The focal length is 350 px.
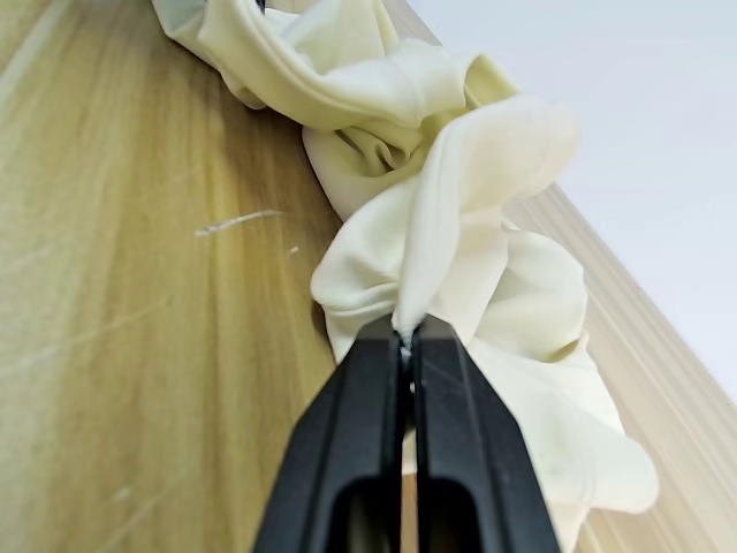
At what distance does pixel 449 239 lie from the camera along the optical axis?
0.308 feet

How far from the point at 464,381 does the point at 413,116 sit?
0.118m

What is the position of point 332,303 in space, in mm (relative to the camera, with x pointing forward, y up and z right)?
(109, -2, -14)

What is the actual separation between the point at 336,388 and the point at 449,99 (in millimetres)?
133

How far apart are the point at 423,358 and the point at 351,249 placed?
0.169 feet

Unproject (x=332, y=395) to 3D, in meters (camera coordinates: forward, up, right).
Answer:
(0.064, -0.018, -0.008)

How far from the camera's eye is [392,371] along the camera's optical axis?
0.069m

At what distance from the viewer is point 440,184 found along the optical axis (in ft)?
0.309

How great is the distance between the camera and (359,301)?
106mm

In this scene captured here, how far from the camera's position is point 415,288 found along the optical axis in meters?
0.088

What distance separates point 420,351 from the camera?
72mm

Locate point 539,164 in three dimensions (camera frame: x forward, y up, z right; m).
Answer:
(0.125, 0.048, 0.058)

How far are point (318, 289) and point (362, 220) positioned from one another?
0.090 feet

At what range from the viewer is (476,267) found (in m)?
0.123

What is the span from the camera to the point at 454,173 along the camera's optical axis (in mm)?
96

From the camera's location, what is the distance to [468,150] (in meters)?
0.101
